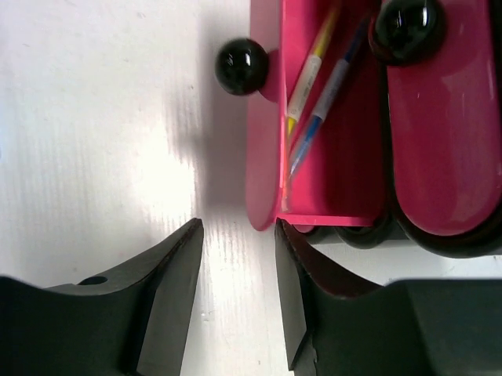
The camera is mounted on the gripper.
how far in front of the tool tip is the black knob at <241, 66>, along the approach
0.070 meters

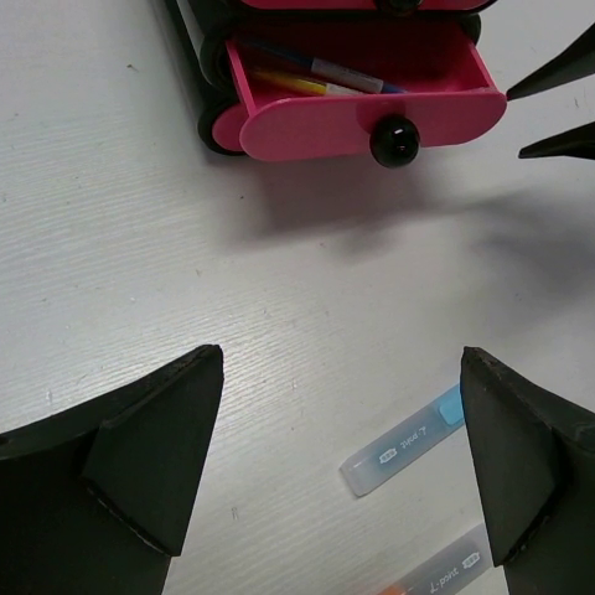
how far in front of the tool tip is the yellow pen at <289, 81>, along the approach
0.218 meters

